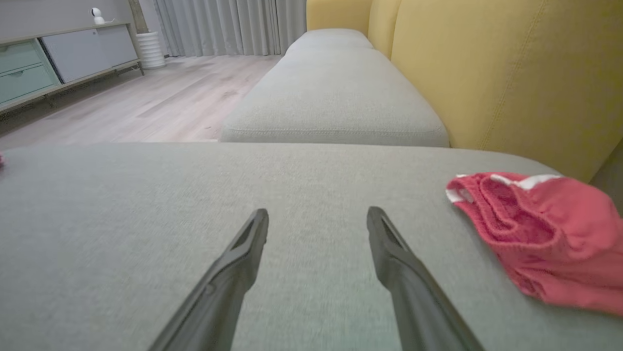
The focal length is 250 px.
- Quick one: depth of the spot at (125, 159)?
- 0.38 metres
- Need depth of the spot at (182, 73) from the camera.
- 2.74 metres
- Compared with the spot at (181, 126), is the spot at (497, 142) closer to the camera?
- yes
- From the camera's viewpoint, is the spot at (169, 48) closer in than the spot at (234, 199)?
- no
